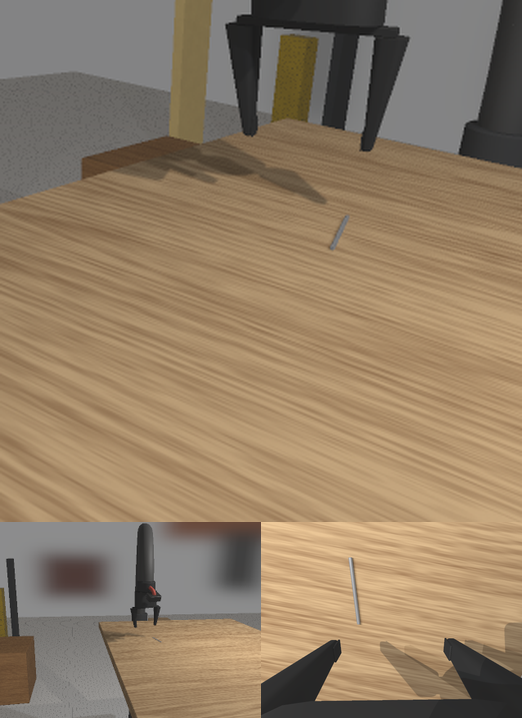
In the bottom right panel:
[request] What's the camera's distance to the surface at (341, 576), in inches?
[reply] Roughly 6.7in
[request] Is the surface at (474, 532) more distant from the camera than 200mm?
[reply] No
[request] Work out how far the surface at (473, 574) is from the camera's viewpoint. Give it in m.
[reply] Roughly 0.165m
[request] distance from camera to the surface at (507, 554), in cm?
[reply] Roughly 15.8cm
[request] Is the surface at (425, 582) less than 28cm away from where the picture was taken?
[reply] Yes
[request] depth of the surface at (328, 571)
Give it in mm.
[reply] Roughly 170mm
